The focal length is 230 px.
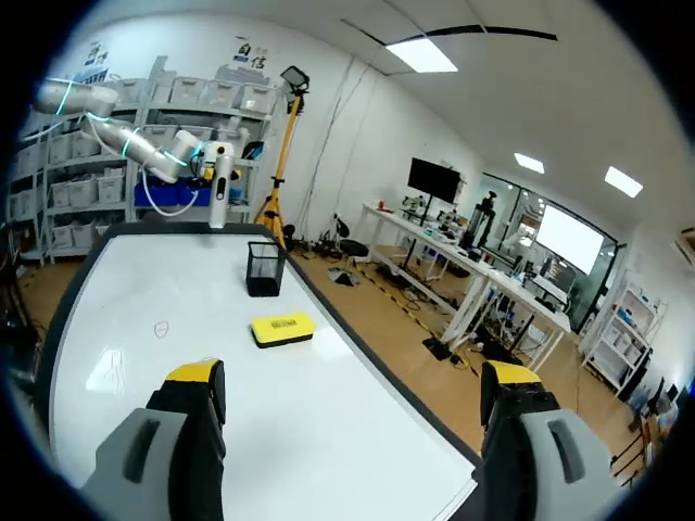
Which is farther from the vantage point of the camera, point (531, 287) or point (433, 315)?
point (433, 315)

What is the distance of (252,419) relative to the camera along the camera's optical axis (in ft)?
0.732

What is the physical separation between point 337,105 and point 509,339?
3420 millimetres

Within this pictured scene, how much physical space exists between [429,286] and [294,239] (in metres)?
1.883

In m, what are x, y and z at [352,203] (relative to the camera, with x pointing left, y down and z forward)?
(0.012, -0.874, 3.133)

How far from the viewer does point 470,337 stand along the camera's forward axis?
6.433 feet

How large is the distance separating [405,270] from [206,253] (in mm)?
2568

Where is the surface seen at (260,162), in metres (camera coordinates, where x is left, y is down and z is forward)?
(0.809, -0.900, 1.729)

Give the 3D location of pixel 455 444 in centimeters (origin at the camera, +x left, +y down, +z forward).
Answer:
(-16.3, 28.5, 25.4)

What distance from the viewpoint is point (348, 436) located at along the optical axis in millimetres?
243

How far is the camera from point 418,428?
0.277 metres

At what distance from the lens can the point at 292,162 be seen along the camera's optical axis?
2363 mm

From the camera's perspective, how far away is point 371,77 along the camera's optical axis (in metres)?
2.296

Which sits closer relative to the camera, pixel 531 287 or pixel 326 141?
pixel 531 287

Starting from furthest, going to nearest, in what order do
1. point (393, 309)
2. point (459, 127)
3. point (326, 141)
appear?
point (459, 127) > point (326, 141) > point (393, 309)

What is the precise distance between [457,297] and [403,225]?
1529 mm

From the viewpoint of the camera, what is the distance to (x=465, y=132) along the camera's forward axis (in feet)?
11.634

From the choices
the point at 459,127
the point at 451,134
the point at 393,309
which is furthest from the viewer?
the point at 451,134

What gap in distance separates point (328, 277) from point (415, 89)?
3.016m

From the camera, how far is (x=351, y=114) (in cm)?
245.2

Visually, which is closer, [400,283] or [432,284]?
[400,283]

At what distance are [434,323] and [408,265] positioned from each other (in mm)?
1347

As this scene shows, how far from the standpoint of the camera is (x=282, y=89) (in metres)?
1.547
